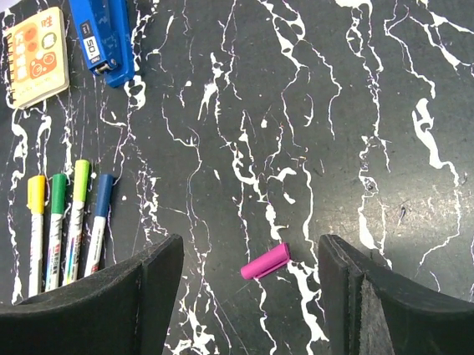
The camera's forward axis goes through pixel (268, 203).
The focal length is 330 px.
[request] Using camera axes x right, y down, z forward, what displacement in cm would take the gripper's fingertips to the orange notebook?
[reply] (-25.9, -20.4, 22.6)
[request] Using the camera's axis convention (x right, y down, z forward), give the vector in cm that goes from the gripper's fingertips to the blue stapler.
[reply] (-15.2, -19.3, 16.3)
